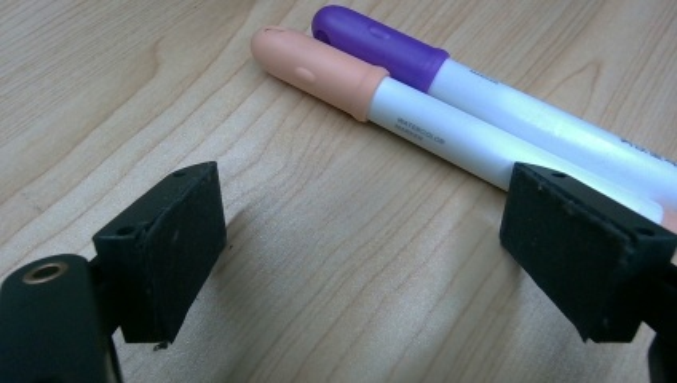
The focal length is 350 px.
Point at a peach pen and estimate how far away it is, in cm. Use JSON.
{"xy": [320, 67], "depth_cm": 10.7}
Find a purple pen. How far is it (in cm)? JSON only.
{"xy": [384, 43], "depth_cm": 11.1}
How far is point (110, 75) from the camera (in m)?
0.124
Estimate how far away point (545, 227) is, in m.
0.071
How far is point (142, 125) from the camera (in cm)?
11.6
